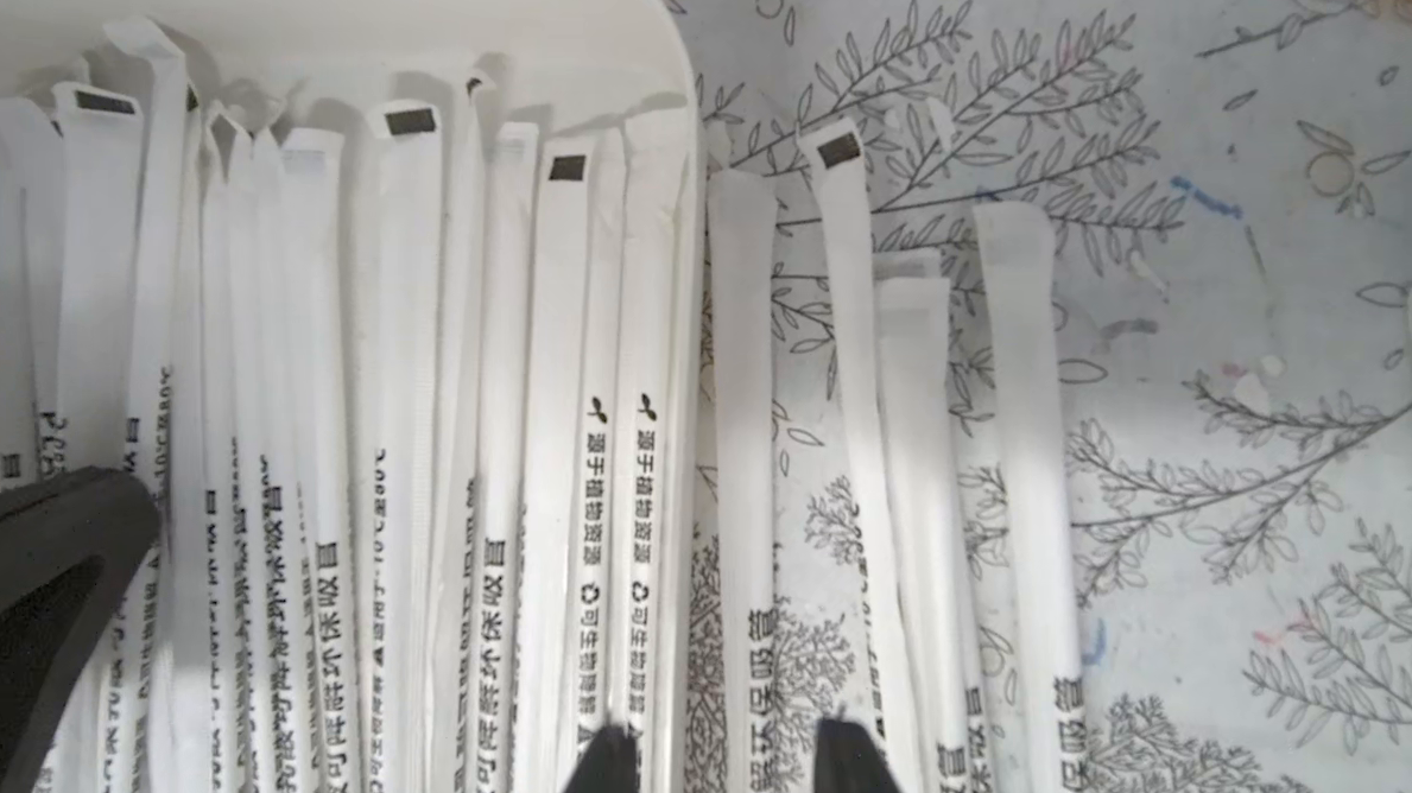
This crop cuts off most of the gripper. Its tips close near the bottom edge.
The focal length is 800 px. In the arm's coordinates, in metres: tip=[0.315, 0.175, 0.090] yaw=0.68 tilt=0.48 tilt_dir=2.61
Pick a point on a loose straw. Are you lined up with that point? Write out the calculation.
Loose straw: pixel (747, 462)
Going straight down, the gripper lands at: (794, 565)
Offset right in the image ~ -0.010 m
Offset up in the image ~ 0.021 m
Image right, in the arm's axes = (cos(yaw), sin(yaw)) = (cos(0.68), sin(0.68)) = (0.778, 0.629)
Image up, in the arm's axes = (-sin(yaw), cos(yaw)) = (-0.629, 0.778)
Move = offset right * image right + offset up * image up = -0.010 * (0.778, 0.629) + 0.021 * (-0.629, 0.778) = (-0.021, 0.010) m
Goal = tip + move = (0.315, 0.175) + (-0.021, 0.010) = (0.294, 0.185) m
Length of the move = sqrt((-0.021)**2 + 0.010**2) = 0.023 m
Lined up (within 0.02 m)? 0.023 >= 0.02, so no
